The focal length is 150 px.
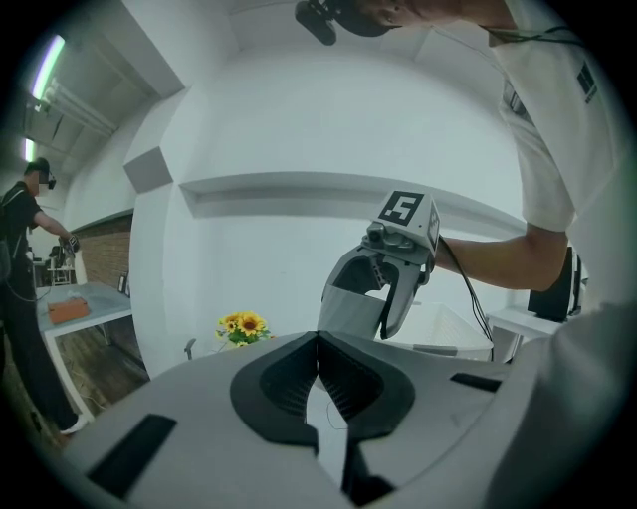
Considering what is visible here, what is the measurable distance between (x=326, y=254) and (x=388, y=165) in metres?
0.51

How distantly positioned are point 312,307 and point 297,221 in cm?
44.5

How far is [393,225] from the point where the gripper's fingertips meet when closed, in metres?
0.15

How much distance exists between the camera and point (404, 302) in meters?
0.15

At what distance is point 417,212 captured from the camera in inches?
6.53

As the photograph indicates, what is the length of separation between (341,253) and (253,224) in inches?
18.95

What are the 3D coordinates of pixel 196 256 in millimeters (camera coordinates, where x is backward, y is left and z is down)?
(-744, 712, 18)

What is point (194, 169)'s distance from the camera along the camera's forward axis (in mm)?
595

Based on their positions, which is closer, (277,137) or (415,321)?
(415,321)

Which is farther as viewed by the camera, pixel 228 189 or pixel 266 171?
pixel 228 189

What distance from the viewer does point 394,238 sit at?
191 mm

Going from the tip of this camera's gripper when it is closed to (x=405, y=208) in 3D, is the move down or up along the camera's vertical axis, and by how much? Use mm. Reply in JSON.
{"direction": "up", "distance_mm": 115}

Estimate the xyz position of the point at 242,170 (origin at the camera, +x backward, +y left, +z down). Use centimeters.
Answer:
(-59.2, 34.4, -38.3)

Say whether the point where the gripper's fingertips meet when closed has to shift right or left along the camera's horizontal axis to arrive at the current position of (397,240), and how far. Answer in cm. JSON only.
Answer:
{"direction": "right", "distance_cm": 9.9}

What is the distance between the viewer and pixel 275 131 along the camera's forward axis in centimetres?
59.6

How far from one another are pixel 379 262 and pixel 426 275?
0.07 m

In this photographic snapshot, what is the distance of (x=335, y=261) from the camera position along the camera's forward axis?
734 millimetres

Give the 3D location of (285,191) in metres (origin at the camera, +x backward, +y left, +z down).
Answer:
(-0.741, 0.170, -0.328)

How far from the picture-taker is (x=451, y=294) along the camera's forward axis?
28.33 inches

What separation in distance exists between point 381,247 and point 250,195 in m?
0.77

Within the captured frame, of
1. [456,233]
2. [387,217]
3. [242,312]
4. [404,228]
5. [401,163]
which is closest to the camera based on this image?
[404,228]

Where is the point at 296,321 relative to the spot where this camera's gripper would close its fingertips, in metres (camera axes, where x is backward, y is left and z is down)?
(-0.626, 0.120, 0.299)

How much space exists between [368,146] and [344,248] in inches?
19.80

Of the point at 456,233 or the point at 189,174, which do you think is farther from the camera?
the point at 456,233

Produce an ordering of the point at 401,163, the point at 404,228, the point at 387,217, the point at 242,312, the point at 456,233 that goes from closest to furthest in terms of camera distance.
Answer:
1. the point at 404,228
2. the point at 387,217
3. the point at 242,312
4. the point at 401,163
5. the point at 456,233

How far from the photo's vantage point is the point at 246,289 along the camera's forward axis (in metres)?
0.74

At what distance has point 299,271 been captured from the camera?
738 mm
